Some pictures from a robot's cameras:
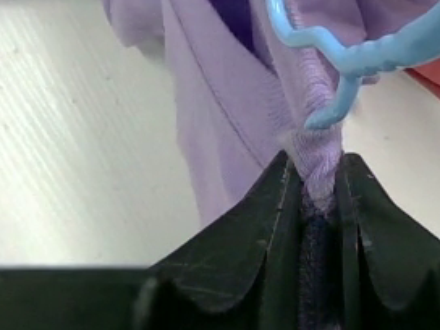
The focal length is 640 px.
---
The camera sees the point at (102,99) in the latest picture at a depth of 43 centimeters.
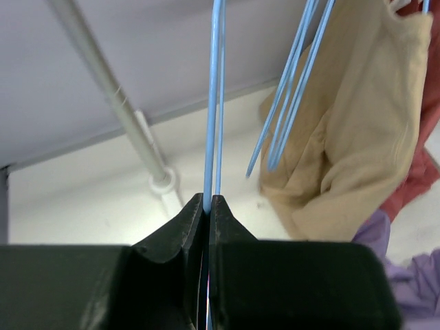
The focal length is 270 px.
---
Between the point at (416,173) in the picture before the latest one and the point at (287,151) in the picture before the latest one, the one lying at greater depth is the point at (416,173) in the picture before the latest one.
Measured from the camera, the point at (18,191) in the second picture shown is 57 centimeters away.
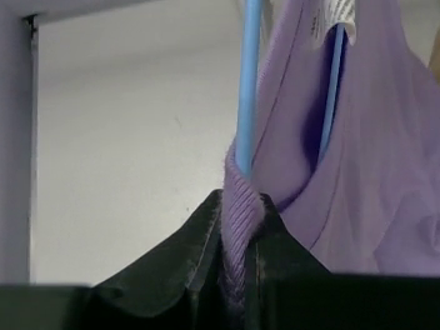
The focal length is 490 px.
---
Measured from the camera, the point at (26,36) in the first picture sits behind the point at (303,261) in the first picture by 31 centimeters.
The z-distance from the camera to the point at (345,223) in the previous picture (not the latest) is 33 centimeters.
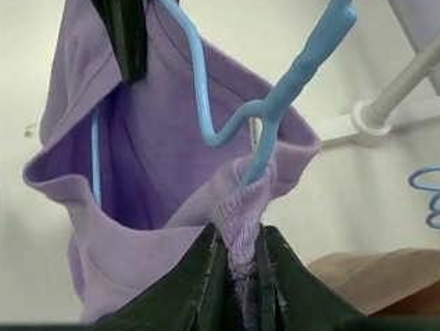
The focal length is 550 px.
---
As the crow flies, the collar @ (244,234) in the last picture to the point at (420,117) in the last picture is 67 centimeters.
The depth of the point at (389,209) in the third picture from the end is 46 centimeters.
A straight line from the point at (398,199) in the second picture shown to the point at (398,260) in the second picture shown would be 10 centimeters long.
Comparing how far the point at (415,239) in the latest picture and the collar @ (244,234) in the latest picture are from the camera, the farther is the point at (415,239) in the latest picture.
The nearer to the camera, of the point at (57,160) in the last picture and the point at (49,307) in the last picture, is the point at (57,160) in the last picture.
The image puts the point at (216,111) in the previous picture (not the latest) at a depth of 63 centimeters.
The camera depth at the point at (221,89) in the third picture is 64 centimeters.
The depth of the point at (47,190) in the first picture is 42 centimeters.
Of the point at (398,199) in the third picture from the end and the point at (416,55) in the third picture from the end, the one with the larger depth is the point at (398,199) in the third picture from the end.
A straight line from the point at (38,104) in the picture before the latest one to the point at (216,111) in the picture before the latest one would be 26 centimeters long.
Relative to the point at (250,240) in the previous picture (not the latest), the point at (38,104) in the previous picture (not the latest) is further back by 59 centimeters.
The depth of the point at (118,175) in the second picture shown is 57 centimeters.
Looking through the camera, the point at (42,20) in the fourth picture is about 66 centimeters away.
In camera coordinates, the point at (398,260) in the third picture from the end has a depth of 45 centimeters.
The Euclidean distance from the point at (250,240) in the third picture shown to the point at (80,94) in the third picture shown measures 62 centimeters.
